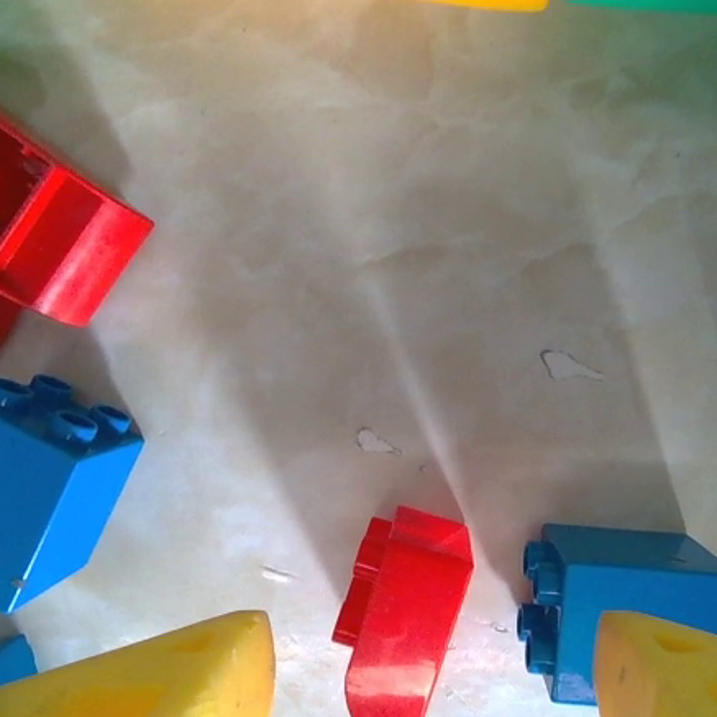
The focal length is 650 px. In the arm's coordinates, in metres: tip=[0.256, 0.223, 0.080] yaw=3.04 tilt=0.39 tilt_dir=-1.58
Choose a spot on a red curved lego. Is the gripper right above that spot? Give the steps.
Red curved lego: at (404, 648)
Where the gripper would land: (441, 553)
Offset right in the picture: about -0.008 m
Offset up in the picture: about -0.021 m
Picture right, in the arm's axes = (cos(yaw), sin(yaw)) = (cos(3.04), sin(3.04)) = (-0.995, 0.101)
Picture up, in the arm's axes = (-sin(yaw), cos(yaw)) = (-0.101, -0.995)
Move = offset right * picture right + offset up * picture up = -0.008 * (-0.995, 0.101) + (-0.021) * (-0.101, -0.995) = (0.010, 0.020) m
Target = tip + move = (0.256, 0.223) + (0.010, 0.020) = (0.266, 0.243) m
Length of the move = sqrt(0.010^2 + 0.020^2) = 0.022 m
Lined up (within 0.02 m)? 0.022 >= 0.02, so no
